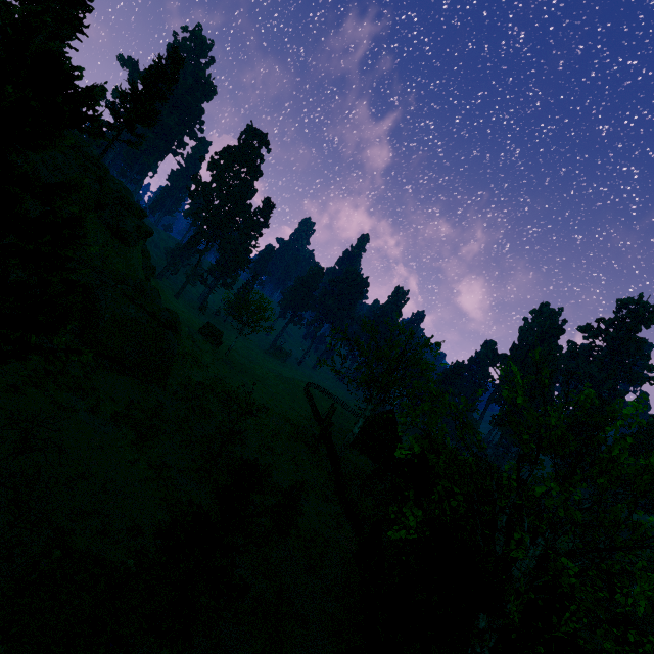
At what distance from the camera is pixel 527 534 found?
1077cm

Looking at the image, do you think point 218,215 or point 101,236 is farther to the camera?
point 218,215

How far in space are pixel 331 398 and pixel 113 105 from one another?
2332 inches

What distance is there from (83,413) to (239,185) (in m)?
65.7

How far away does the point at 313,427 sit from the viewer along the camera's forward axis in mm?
41500

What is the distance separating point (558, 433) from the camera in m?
9.57

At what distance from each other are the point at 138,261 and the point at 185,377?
17.0m

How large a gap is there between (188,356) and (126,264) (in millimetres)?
11759

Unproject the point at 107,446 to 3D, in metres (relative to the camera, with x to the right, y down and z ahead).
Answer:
(-10.56, 5.74, 15.76)

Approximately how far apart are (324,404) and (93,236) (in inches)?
1930

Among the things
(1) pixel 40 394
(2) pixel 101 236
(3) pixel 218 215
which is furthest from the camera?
(3) pixel 218 215

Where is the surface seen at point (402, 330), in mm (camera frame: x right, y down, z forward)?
(8118, 387, 35344)

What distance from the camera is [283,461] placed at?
29.0m

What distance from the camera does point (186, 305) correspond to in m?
72.6

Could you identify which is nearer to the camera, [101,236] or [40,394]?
[40,394]

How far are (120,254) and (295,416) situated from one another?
2690cm

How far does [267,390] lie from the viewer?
45.3 m

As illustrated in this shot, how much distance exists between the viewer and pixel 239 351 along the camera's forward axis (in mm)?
65438

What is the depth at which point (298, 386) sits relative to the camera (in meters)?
62.6

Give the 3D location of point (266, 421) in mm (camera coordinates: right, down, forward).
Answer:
(-6252, 9720, 33625)

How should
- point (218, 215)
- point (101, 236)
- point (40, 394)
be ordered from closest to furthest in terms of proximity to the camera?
point (40, 394), point (101, 236), point (218, 215)

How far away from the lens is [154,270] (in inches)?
1884
